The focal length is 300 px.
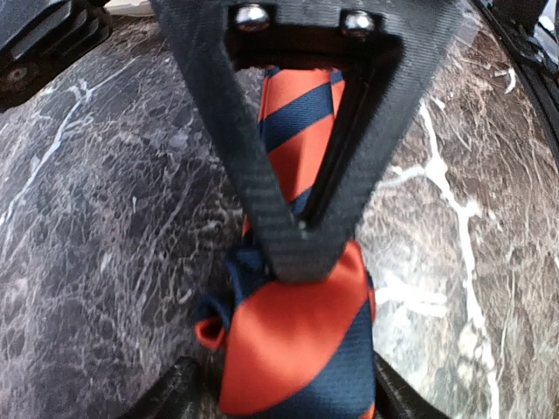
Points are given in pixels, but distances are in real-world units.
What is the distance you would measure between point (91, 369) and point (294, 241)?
9.9 centimetres

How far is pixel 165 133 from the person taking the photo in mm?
146

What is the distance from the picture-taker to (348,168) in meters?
0.065

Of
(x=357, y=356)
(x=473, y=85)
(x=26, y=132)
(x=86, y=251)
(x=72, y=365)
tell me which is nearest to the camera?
(x=357, y=356)

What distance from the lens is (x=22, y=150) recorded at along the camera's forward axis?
0.476 feet

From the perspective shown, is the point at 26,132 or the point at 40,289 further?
the point at 26,132

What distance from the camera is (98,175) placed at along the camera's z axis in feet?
0.443

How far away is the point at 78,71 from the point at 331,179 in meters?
0.220

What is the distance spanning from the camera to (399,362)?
0.098 m

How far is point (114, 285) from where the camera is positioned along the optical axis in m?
0.110

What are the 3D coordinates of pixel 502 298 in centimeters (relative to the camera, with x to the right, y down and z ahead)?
(10.7, 4.1, 10.7)

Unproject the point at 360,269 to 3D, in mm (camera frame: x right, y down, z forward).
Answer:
(24, 16, 77)

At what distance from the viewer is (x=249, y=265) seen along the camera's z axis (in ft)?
0.253

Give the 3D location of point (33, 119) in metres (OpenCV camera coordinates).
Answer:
(-0.168, -0.065, 0.158)

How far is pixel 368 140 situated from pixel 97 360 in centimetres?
12.3

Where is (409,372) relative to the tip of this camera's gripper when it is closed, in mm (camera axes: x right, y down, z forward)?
(50, 8, 3)

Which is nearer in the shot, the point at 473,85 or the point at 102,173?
the point at 102,173

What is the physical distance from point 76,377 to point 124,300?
41 millimetres

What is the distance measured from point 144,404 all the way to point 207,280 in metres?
0.057

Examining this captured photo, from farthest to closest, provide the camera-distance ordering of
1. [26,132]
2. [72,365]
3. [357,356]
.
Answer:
[26,132] → [72,365] → [357,356]

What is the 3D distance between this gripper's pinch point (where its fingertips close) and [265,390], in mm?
38

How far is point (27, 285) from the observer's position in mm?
108

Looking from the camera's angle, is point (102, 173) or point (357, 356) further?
point (102, 173)

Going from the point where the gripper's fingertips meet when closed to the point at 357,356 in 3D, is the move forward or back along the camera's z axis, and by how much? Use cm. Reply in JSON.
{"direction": "back", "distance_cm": 3.1}

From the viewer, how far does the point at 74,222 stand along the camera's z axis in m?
0.123

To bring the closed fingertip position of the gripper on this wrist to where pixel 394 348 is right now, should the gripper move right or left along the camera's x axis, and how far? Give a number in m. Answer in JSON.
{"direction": "right", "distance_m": 0.044}

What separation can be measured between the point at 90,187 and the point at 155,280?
0.063 metres
